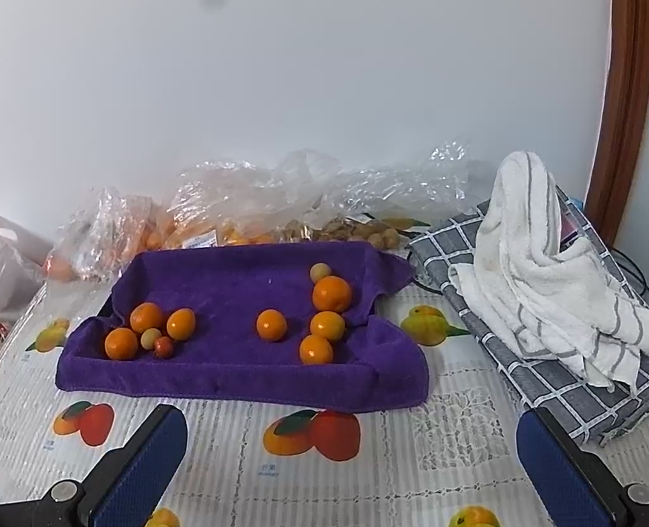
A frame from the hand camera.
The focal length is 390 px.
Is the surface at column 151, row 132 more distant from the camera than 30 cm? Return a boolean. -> true
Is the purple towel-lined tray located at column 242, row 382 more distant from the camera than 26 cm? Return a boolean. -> true
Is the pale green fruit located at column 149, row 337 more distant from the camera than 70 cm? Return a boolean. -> false
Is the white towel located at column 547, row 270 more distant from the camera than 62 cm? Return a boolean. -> false
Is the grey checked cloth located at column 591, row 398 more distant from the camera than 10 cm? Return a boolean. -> true
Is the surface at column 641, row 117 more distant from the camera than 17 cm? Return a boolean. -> true
